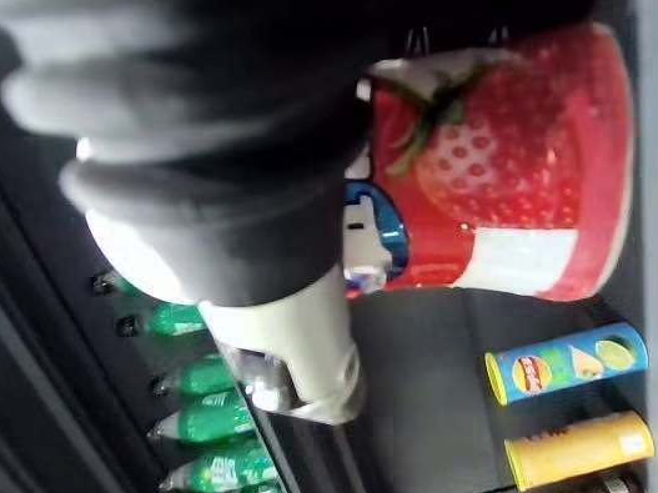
real length of the can at [608, 352]? Answer: Approximately 20.3 cm.
